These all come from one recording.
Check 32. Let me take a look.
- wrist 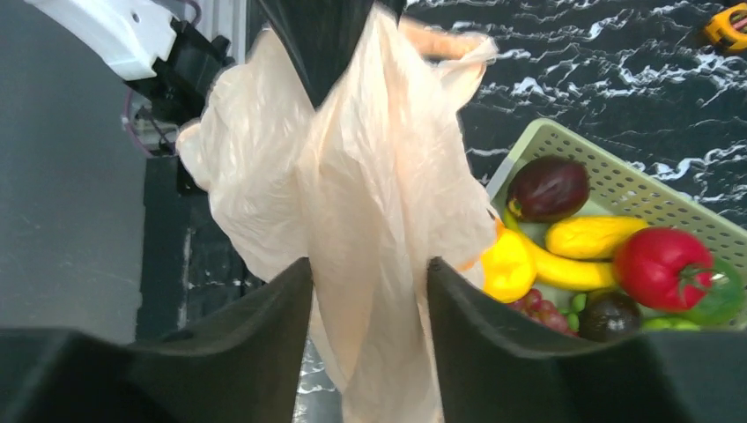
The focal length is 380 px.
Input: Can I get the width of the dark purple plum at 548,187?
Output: about 8.2cm
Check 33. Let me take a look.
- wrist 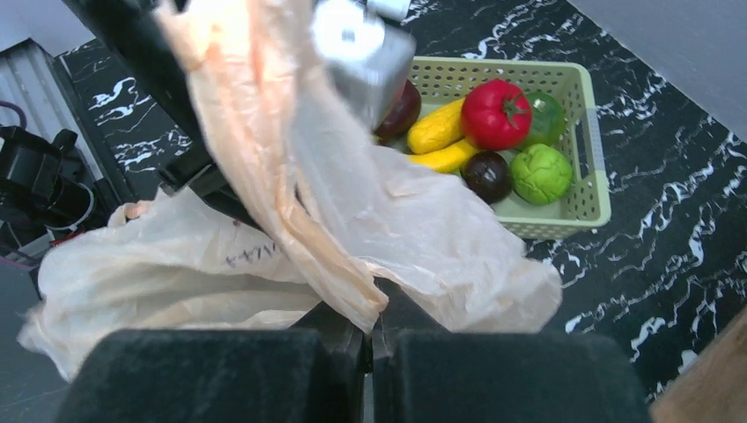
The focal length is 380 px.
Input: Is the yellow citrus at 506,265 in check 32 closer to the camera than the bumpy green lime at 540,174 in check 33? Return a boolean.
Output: true
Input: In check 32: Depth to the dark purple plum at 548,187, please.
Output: about 39.9cm
